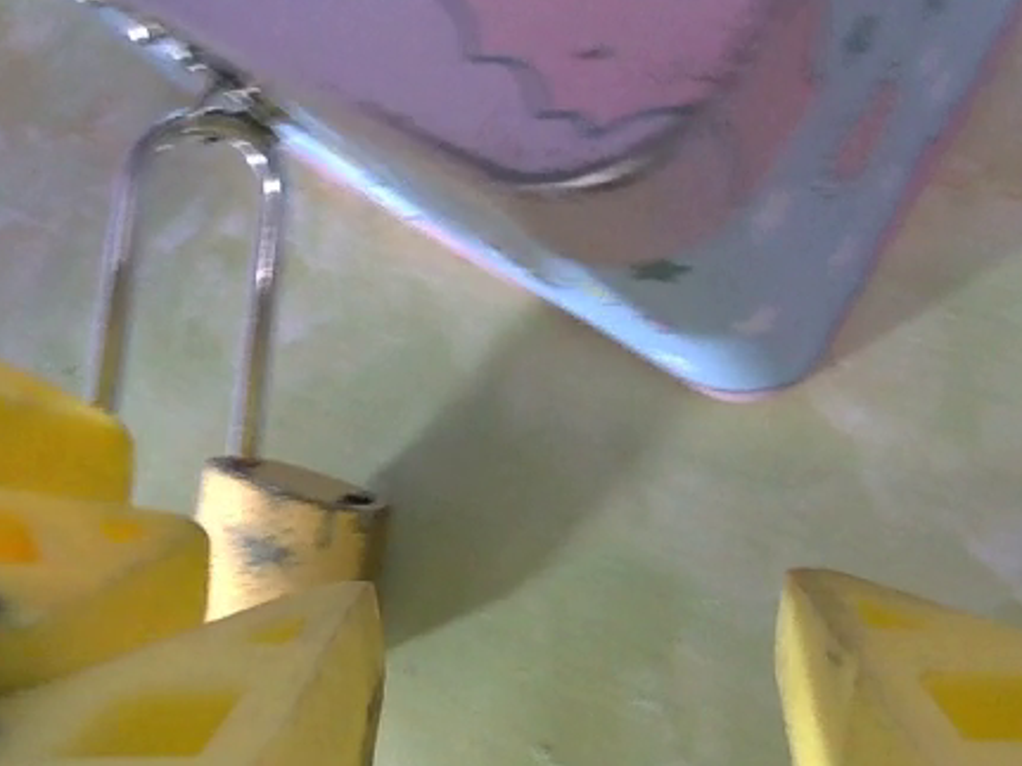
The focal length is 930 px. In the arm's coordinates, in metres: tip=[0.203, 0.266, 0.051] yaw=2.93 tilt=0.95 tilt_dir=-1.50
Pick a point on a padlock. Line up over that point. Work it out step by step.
Padlock: at (288, 530)
Going straight down, the gripper lands at: (688, 645)
Error right in the image ≈ -0.054 m
Error up in the image ≈ 0.017 m
Image right, in the arm's axes = (cos(yaw), sin(yaw)) = (cos(2.93), sin(2.93)) = (-0.978, 0.210)
Image up, in the arm's axes = (-sin(yaw), cos(yaw)) = (-0.210, -0.978)
Move = error right × image right + error up × image up = -0.054 × (-0.978, 0.210) + 0.017 × (-0.210, -0.978) = (0.049, -0.028) m
Goal = tip + move = (0.203, 0.266) + (0.049, -0.028) = (0.252, 0.238) m
Distance to move = √(0.049² + (-0.028)²) = 0.056 m
Lined up to begin with (within 0.02 m)? 0.056 ≥ 0.02, so no
